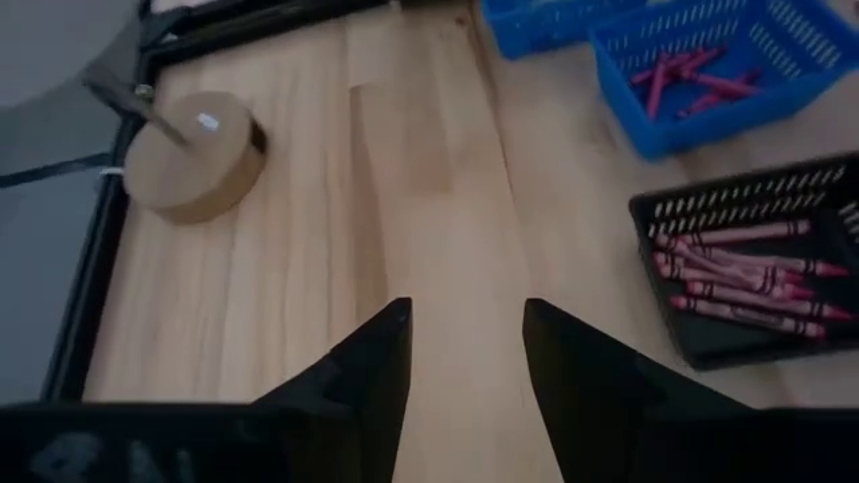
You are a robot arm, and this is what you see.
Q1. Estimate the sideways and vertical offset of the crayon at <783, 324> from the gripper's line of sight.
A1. Right: 208 mm / down: 82 mm.

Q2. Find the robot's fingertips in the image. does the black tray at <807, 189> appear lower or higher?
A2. Higher.

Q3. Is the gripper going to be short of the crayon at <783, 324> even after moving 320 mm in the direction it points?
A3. Nope.

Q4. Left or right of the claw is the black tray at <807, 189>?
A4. Right.

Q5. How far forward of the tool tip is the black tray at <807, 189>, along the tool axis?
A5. 179 mm.

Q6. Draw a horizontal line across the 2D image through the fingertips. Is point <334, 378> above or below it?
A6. Below.

